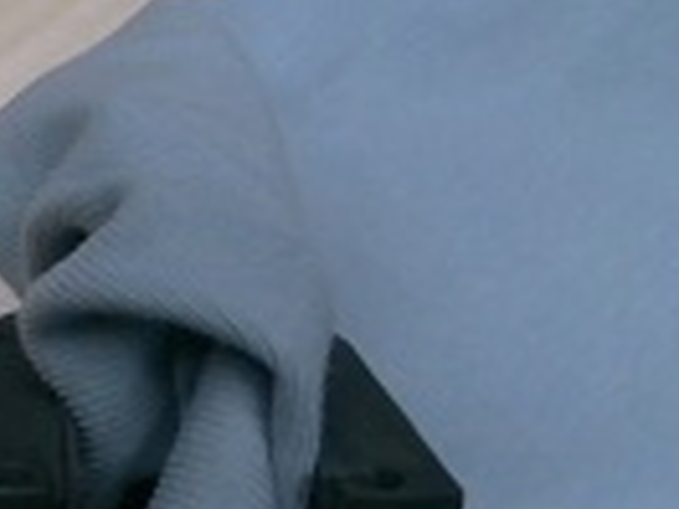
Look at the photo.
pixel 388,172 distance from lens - 16.0 centimetres
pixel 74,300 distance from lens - 8.8 centimetres
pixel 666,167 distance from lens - 18.0 centimetres
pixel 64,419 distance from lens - 8.7 centimetres
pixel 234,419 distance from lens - 8.6 centimetres
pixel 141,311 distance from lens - 8.7 centimetres
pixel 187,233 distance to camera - 9.2 centimetres
